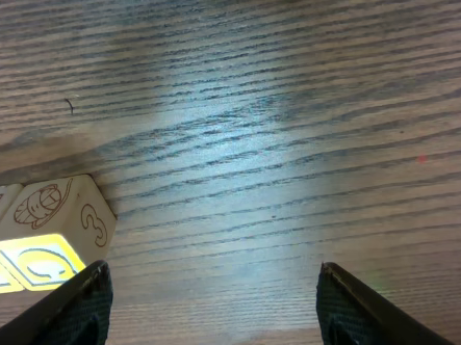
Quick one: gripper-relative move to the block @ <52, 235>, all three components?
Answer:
left: 52 millimetres / up: 2 millimetres / forward: 17 millimetres
